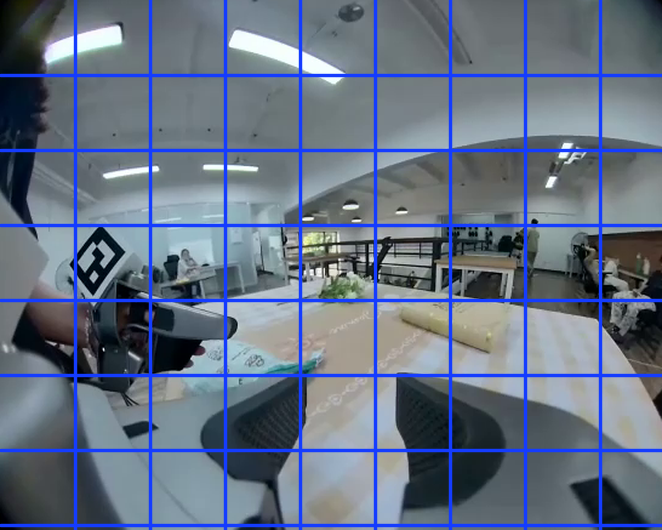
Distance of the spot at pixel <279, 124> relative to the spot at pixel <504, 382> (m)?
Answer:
5.19 m
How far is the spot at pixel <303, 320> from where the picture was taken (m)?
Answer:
0.49 m
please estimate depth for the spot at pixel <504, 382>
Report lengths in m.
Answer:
0.16 m
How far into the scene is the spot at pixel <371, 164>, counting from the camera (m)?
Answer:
3.10 m
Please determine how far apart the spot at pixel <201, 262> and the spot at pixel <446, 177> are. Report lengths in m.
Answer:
6.87 m
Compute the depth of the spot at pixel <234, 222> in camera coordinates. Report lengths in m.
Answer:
4.97 m
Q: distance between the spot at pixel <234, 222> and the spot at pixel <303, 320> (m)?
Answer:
5.40 m
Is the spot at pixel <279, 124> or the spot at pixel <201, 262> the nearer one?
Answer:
the spot at pixel <279, 124>
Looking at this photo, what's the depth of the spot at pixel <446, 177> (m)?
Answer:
4.26 m
